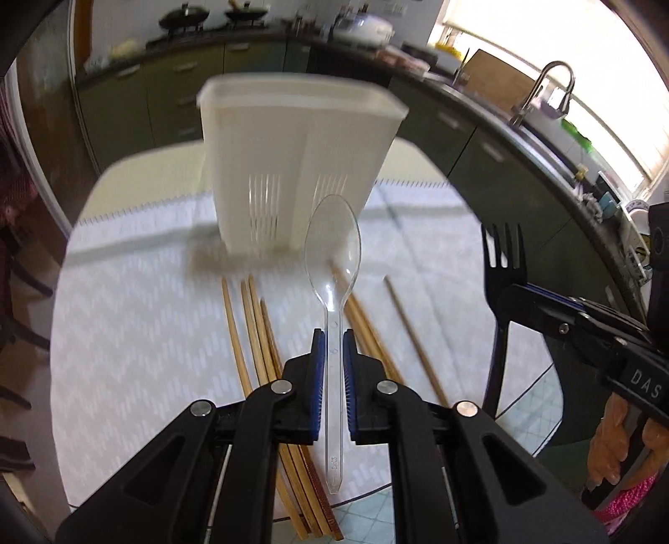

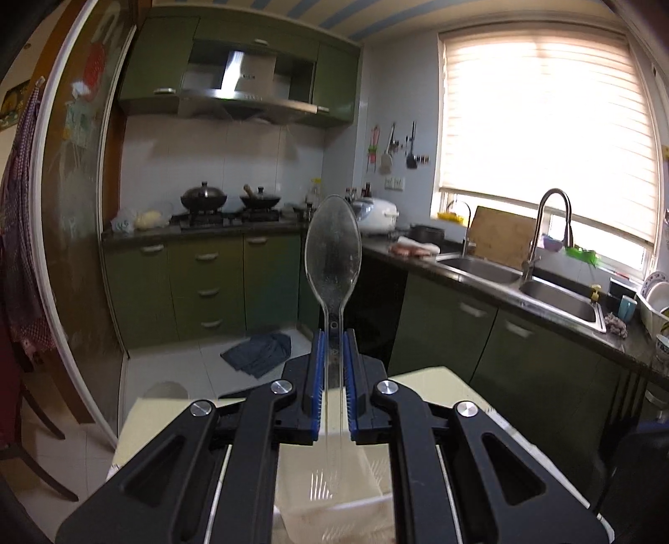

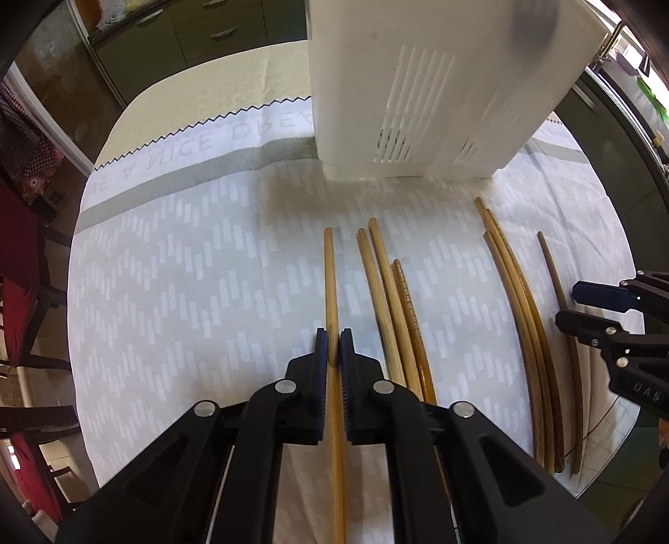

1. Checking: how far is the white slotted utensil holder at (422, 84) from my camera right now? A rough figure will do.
8 cm.
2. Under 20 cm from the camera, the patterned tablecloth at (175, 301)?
Yes.
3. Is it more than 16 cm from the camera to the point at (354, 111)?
No.
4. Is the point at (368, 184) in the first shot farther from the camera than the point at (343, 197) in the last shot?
Yes.
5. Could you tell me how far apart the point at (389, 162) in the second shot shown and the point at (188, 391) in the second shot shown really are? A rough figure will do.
196 cm.
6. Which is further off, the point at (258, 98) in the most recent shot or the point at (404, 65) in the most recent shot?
The point at (258, 98) in the most recent shot.
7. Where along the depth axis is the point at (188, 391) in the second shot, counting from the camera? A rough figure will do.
115 cm.
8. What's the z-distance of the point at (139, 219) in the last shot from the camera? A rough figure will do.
15 cm.
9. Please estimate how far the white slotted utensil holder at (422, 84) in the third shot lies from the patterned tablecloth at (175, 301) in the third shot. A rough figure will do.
17 cm.
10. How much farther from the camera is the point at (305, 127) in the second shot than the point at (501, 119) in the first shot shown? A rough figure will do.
128 cm.
